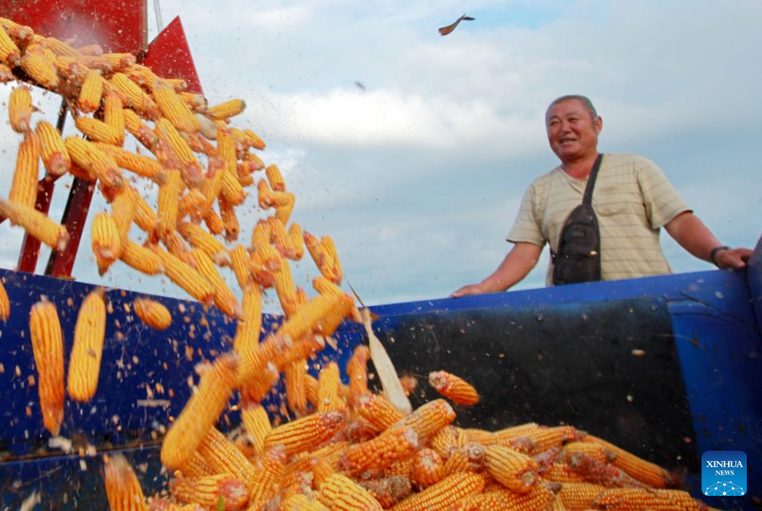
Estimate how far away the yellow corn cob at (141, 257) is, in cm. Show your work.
Edge pixels: (121, 248), (163, 270)
Physical span: about 18.1 cm
Apparent span = sqrt((163 - 121)^2 + (270 - 248)^2) = 47 px
Focal length: about 590 px
Depth = focal length * physical span / apparent span = 590 * 18.1 / 47 = 227.2 cm
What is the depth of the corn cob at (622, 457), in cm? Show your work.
Edge pixels: (580, 439), (673, 485)
Physical span: about 39.7 cm
Apparent span = sqrt((673 - 580)^2 + (485 - 439)^2) = 104 px
Depth = focal length * physical span / apparent span = 590 * 39.7 / 104 = 225.2 cm
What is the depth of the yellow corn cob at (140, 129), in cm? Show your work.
Edge pixels: (123, 112), (155, 143)
Physical span: about 21.6 cm
Apparent span = sqrt((155 - 123)^2 + (143 - 112)^2) = 45 px
Depth = focal length * physical span / apparent span = 590 * 21.6 / 45 = 283.2 cm
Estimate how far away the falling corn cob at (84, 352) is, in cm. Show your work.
Edge pixels: (96, 288), (79, 401)
Physical span: about 38.1 cm
Apparent span = sqrt((96 - 79)^2 + (401 - 288)^2) = 114 px
Depth = focal length * physical span / apparent span = 590 * 38.1 / 114 = 197.2 cm
